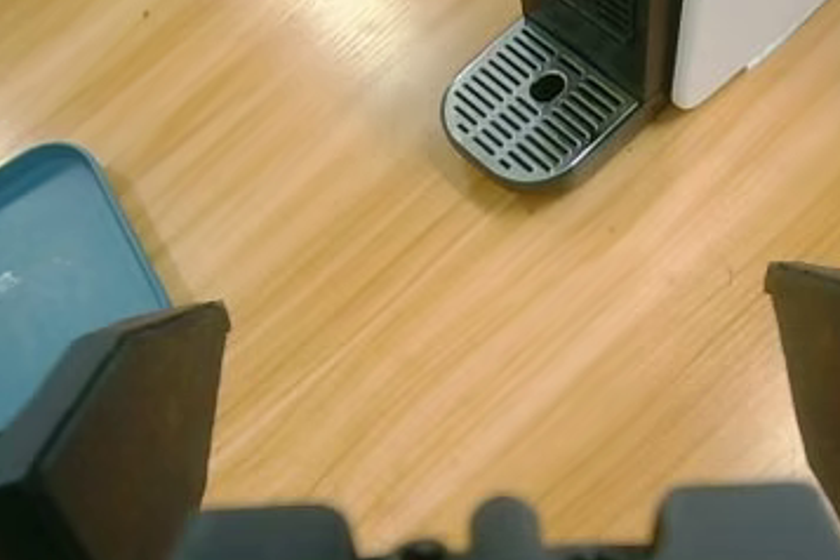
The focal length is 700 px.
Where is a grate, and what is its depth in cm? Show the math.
Pixel: (528, 109)
Opposite edges: (488, 170), (578, 55)
Span in pixels = √((578 − 488)² + (170 − 55)²) = 146 px
Actual span ≈ 7.5 cm
Distance = focal length × actual span / span in pixels = 700 × 7.5 / 146 = 36.0 cm
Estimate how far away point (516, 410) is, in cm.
32.5
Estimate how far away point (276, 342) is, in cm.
35.4
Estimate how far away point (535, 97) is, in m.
0.346
